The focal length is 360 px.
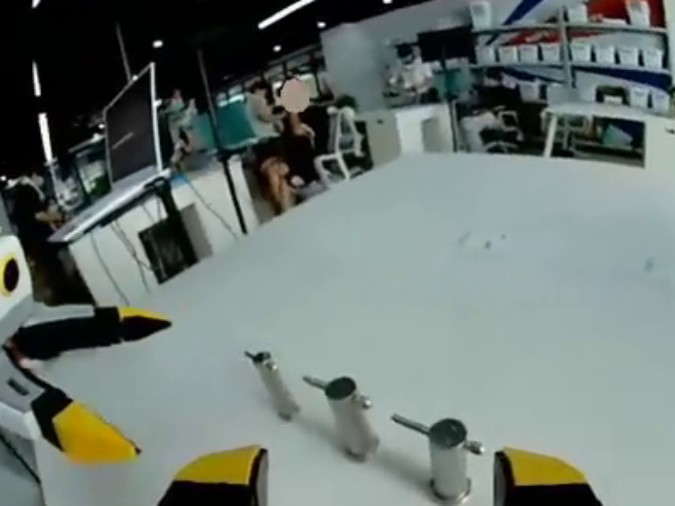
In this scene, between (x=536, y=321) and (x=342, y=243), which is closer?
(x=536, y=321)

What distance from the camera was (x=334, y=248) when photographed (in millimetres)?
549

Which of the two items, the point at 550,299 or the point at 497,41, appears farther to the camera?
the point at 497,41

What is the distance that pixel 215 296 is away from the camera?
0.498m

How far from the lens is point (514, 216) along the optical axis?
0.518 metres

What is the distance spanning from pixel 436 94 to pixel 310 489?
183.26 inches

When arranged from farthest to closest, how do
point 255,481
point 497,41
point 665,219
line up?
point 497,41
point 665,219
point 255,481

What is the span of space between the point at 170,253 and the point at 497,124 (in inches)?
158.64

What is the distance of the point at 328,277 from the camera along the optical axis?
0.466 m

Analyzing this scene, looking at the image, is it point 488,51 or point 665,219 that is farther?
point 488,51

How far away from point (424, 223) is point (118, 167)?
2.546 feet

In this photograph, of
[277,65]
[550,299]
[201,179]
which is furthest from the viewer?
[277,65]

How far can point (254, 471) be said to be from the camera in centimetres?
8.5

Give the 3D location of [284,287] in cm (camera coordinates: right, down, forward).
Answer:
(-6.9, 4.5, 47.1)

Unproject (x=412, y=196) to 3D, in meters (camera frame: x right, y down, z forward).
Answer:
(0.148, -0.116, 0.708)

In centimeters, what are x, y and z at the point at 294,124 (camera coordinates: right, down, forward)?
(-29.9, -89.2, 238.4)

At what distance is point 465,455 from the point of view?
15.1 centimetres

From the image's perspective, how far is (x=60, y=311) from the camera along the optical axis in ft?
0.736

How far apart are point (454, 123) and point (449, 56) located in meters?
0.770

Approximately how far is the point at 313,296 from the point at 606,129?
4.711m

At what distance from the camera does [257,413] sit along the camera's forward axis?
0.898 ft

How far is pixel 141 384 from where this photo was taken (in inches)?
13.47

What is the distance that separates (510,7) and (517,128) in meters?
2.013
